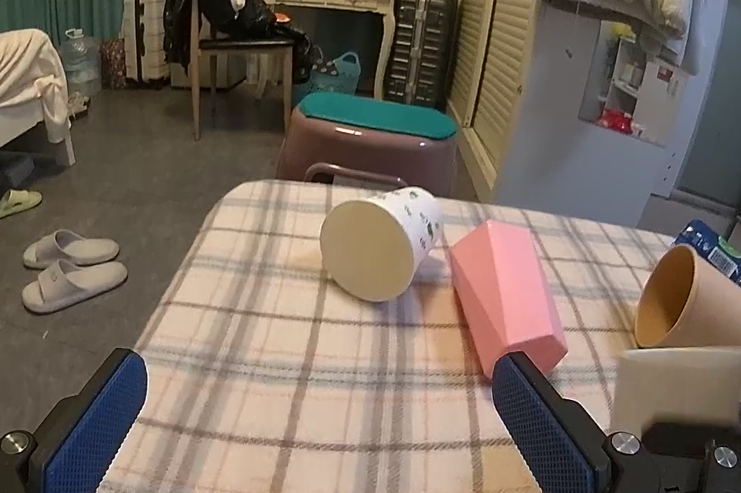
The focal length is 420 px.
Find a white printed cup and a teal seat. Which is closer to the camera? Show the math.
White printed cup: at (373, 242), depth ≈ 27.1 cm
Teal seat: at (366, 112), depth ≈ 78.8 cm
Depths: 27.1 < 78.8
Closer to the camera: white printed cup
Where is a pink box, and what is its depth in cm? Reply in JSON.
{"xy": [499, 279], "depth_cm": 23.6}
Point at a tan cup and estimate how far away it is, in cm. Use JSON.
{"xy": [678, 283], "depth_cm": 25.1}
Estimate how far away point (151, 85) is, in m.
2.50
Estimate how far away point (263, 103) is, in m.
2.30
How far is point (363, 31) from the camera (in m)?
2.23
